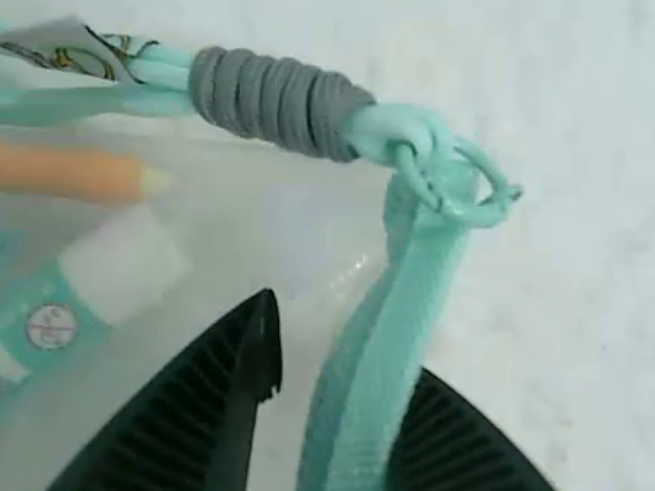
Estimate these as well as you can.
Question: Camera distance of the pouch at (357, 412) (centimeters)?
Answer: Estimated at 10.4 cm.

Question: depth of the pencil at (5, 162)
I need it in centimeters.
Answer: About 15.9 cm.

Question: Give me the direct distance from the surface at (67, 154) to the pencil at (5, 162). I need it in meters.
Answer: Around 0.014 m, point to point.

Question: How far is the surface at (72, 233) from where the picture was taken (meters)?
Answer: It's 0.165 m away.

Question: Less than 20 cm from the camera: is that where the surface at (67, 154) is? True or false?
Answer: true

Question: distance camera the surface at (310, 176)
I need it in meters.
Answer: 0.166 m or so.

